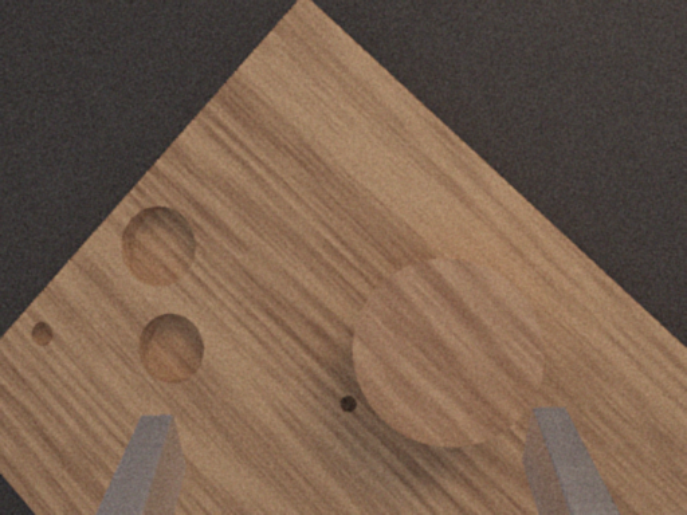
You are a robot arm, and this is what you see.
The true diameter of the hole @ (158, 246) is 26 mm.
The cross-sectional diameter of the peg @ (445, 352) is 47 mm.
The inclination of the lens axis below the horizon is 80°.
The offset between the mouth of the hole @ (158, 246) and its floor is 8 mm.
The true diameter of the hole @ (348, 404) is 5 mm.
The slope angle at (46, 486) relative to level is 0°.
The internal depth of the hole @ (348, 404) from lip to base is 6 mm.
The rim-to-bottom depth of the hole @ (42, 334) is 5 mm.
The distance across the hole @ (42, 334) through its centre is 8 mm.
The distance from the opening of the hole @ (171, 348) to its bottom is 9 mm.
